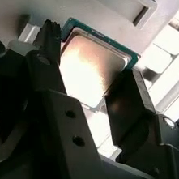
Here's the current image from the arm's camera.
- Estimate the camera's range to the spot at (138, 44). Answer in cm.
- About 20.7 cm.
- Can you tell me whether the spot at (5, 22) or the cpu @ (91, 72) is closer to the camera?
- The cpu @ (91, 72).
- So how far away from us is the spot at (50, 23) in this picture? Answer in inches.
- About 5.8 in.
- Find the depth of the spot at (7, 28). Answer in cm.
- About 19.6 cm.
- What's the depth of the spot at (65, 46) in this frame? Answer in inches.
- About 5.6 in.
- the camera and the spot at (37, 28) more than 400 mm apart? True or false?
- False.
